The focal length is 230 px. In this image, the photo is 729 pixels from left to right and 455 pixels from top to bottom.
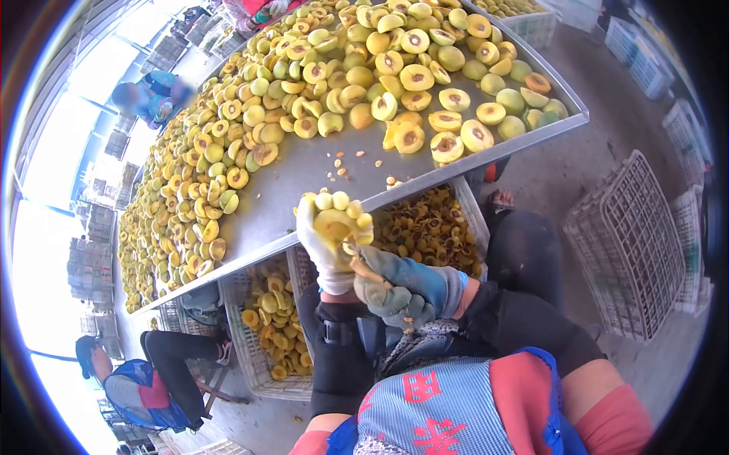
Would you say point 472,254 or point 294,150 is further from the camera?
point 472,254

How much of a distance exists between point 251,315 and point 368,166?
2.083 ft

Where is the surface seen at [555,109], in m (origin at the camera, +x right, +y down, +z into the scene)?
(0.363, -0.218, 0.289)

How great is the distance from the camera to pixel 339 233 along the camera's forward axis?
33.0 centimetres

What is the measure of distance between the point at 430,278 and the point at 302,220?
18.0 centimetres

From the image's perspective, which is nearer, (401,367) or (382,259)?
(382,259)

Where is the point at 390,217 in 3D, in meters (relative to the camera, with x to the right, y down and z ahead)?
(0.075, -0.017, 0.661)

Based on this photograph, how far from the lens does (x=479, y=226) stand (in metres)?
0.48

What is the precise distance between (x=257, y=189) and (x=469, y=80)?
57.9 centimetres

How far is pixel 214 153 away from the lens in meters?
0.56

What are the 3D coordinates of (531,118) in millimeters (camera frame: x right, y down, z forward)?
(309, -194, 316)

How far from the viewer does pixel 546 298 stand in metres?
0.23

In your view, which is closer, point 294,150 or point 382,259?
point 382,259

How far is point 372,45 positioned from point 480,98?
26.9cm

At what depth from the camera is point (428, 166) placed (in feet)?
1.32

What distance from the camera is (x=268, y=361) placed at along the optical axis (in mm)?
729

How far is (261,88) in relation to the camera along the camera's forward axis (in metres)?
0.52

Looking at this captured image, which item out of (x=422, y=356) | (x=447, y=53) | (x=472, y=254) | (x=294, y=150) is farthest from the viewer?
(x=472, y=254)

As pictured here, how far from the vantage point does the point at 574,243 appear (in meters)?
0.54

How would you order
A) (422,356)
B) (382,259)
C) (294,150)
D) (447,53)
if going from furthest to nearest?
(294,150)
(447,53)
(422,356)
(382,259)

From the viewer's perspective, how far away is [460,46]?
42.2cm

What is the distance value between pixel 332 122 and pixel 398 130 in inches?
6.31

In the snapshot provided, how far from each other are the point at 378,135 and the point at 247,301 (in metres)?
0.72
